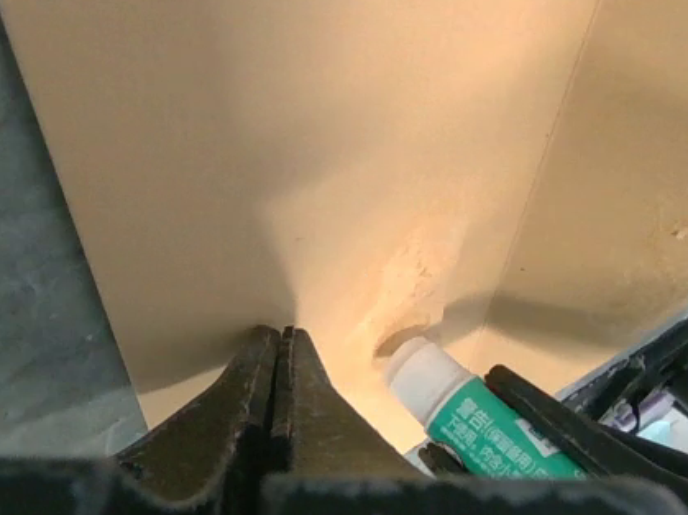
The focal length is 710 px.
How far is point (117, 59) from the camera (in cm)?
8.6
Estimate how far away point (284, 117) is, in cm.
11.0
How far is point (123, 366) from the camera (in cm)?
13.1
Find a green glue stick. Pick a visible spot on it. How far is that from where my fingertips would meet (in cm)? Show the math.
Where the fingertips would meet: pixel (281, 338), depth ~ 14.9 cm
Green glue stick: pixel (468, 422), depth ~ 16.7 cm
Ahead = object depth - fingertip depth = 16.7 - 14.9 = 1.8 cm
Right of the fingertips ~ 4.3 cm
Down from the fingertips ~ 2.2 cm
Straight-line distance = sqrt(ahead**2 + right**2 + down**2) = sqrt(1.8**2 + 4.3**2 + 2.2**2) = 5.2 cm
